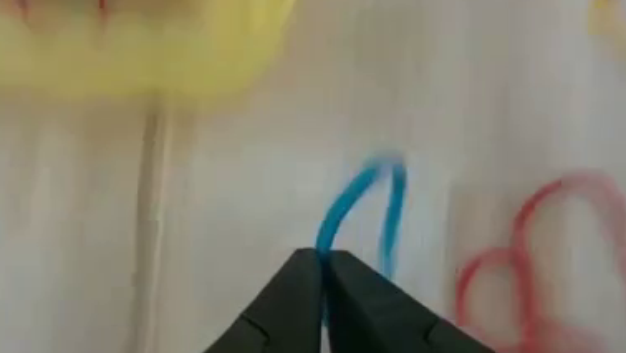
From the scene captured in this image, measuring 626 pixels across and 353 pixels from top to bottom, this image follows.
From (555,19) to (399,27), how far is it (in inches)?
2.36

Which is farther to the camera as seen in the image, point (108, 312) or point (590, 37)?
point (590, 37)

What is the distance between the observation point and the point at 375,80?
193 mm

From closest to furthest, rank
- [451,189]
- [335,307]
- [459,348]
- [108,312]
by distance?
[459,348], [335,307], [108,312], [451,189]

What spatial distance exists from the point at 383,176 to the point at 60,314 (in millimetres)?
117

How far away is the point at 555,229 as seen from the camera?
0.639 feet

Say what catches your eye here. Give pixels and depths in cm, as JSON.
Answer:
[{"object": "translucent yellow plastic bin", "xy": [235, 33], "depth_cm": 18.8}]

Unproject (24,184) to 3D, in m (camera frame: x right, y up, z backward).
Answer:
(-0.096, -0.003, -0.171)

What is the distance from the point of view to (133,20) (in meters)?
0.183

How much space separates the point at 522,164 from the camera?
0.197 metres

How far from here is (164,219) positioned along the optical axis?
176 mm

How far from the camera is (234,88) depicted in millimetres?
185

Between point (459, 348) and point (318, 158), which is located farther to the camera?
point (318, 158)

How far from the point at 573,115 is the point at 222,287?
5.53 inches

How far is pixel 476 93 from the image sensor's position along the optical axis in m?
0.198

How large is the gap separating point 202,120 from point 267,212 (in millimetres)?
39

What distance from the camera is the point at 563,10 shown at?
0.208 meters

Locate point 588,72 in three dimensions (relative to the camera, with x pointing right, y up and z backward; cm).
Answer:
(10.2, 3.9, -20.6)
